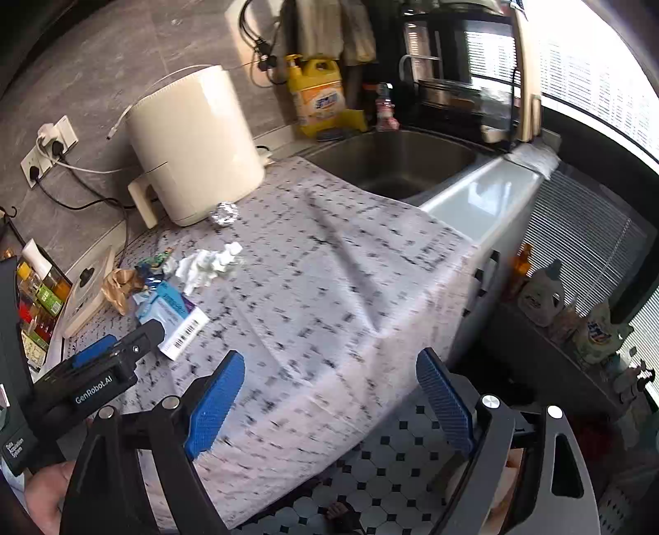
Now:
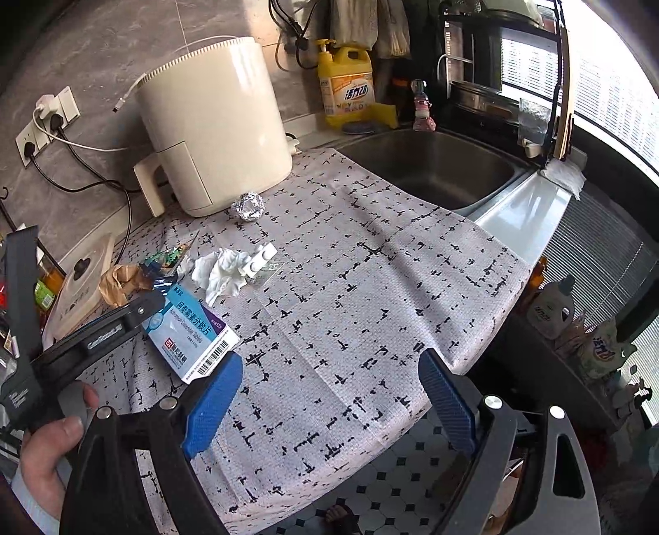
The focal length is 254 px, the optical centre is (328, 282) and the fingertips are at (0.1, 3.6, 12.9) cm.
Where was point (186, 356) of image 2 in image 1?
[166, 333]
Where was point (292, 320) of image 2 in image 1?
[249, 302]
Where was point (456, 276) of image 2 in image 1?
[392, 256]
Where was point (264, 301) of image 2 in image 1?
[229, 289]
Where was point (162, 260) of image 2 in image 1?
[152, 262]
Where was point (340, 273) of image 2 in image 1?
[291, 262]
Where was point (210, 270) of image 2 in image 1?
[189, 267]
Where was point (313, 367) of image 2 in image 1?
[261, 337]
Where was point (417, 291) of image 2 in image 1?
[353, 271]
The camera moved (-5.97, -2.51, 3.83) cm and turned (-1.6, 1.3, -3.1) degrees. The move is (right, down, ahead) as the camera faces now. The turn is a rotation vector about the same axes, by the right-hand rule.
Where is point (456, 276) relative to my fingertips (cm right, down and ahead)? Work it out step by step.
In image 1: (392, 256)
Lens distortion: too large to triangulate
Depth ≈ 22.1 cm
Right of the camera ≈ 12.2 cm
Down from the camera ≈ -0.6 cm
From the fingertips = (right, down, depth) − fingertips = (12.2, -0.6, 22.1) − (0.1, 3.6, 12.9) = (12.1, -4.2, 9.2) cm
Between the fingers? no
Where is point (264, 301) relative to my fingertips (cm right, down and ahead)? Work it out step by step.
In image 1: (229, 289)
Lens distortion: too large to triangulate
Depth ≈ 24.2 cm
Right of the camera ≈ -6.3 cm
Down from the camera ≈ 1.9 cm
From the fingertips = (right, down, depth) − fingertips = (-6.3, 1.9, 24.2) − (0.1, 3.6, 12.9) = (-6.4, -1.7, 11.3) cm
Between the fingers? no
